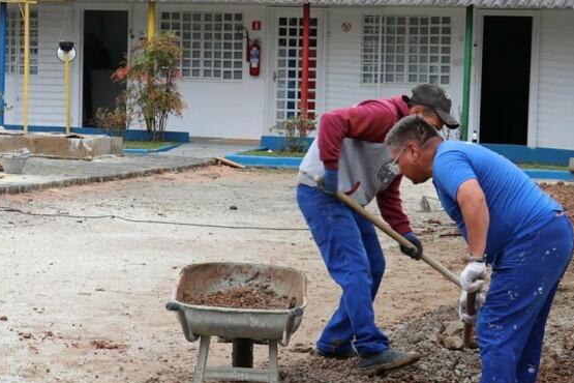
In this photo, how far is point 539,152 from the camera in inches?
854

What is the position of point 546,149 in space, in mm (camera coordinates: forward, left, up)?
(21743, -4436, 716)

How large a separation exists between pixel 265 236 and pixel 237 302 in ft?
19.5

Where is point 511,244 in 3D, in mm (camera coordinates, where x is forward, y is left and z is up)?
(5761, -1016, -241)

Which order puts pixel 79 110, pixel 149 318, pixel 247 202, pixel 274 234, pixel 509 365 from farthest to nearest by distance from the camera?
pixel 79 110
pixel 247 202
pixel 274 234
pixel 149 318
pixel 509 365

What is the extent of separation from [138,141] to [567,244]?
59.6 feet

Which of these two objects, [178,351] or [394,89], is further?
[394,89]

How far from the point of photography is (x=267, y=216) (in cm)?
1442

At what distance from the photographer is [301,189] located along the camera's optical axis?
7.26m

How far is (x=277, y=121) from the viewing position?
75.4 feet

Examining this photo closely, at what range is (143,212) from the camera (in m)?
14.3

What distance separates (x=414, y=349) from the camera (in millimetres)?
7517

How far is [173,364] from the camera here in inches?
284

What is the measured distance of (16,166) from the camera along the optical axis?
17.0m

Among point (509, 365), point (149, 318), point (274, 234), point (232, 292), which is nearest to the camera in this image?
point (509, 365)

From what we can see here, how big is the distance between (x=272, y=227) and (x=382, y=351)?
6.54 metres

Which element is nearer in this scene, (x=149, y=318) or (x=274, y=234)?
(x=149, y=318)

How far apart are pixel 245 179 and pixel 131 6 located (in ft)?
22.3

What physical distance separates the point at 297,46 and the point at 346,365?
16587 millimetres

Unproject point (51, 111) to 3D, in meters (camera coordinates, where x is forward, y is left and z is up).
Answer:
(24.45, 4.49, 1.53)

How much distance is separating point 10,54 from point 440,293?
16600 mm

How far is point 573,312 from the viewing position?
871cm
